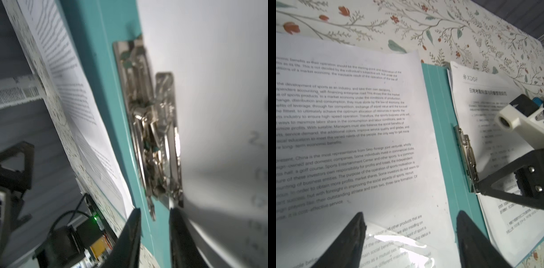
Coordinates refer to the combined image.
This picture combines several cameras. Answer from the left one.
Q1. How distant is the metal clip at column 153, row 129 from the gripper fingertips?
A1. About 5.5 centimetres.

